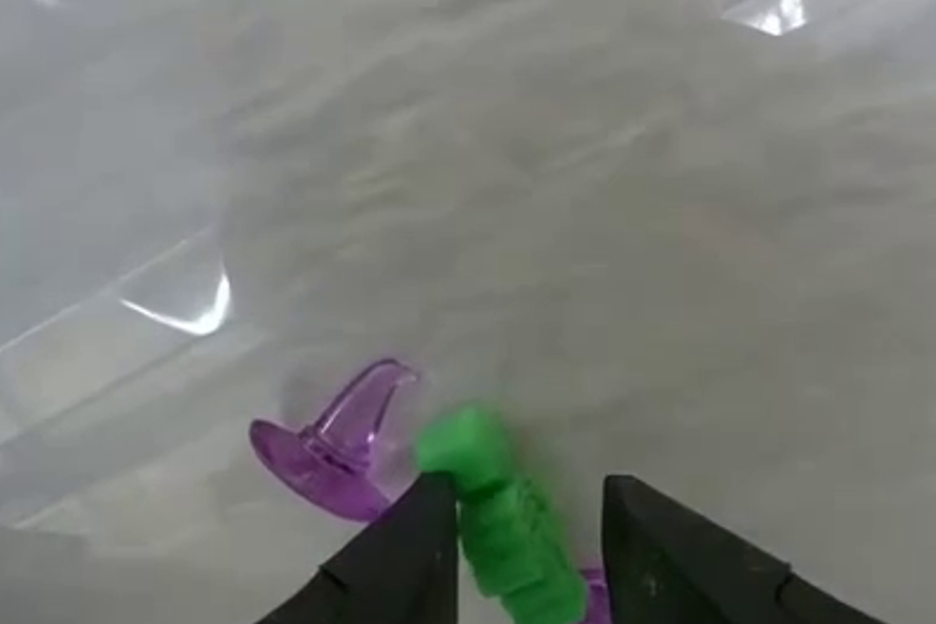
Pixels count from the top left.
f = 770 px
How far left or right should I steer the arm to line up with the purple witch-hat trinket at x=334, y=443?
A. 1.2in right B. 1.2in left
B. 1.2in left
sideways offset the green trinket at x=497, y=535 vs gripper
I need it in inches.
0.2in left
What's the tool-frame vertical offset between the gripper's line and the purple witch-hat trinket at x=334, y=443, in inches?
0.2in up
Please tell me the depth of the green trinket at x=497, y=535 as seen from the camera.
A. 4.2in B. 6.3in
A. 4.2in
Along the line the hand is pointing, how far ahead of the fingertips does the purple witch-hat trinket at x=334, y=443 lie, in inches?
0.4in
